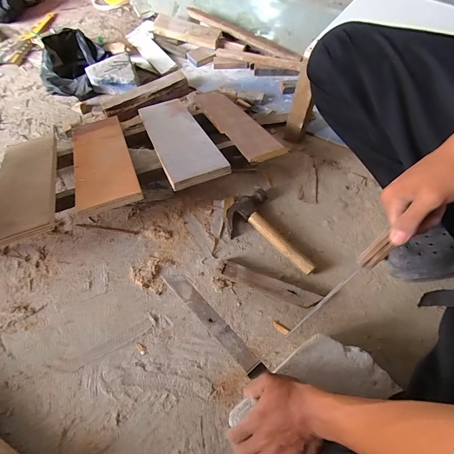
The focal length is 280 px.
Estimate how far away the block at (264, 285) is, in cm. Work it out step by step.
Endpoints: (220, 267), (317, 303)
Actual size: about 20.0 cm
Size in the image = sqrt((317 - 220)^2 + (303 - 267)^2) = 103 px
Distance from the camera = focal length * actual size / size in the image = 280 * 20.0 / 103 = 54.4 cm
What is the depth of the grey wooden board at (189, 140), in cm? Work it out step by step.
Endpoints: (166, 101), (203, 182)
Actual size: about 19.5 cm
Size in the image = sqrt((203 - 166)^2 + (182 - 101)^2) = 89 px
Distance from the camera = focal length * actual size / size in the image = 280 * 19.5 / 89 = 61.3 cm
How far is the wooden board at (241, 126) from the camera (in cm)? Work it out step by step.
Endpoints: (198, 94), (272, 158)
Actual size: about 22.3 cm
Size in the image = sqrt((272 - 198)^2 + (158 - 94)^2) = 98 px
Distance from the camera = focal length * actual size / size in the image = 280 * 22.3 / 98 = 63.7 cm
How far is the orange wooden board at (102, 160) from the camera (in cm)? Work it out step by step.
Endpoints: (85, 123), (110, 209)
Actual size: about 18.8 cm
Size in the image = sqrt((110 - 85)^2 + (209 - 123)^2) = 90 px
Distance from the camera = focal length * actual size / size in the image = 280 * 18.8 / 90 = 58.5 cm
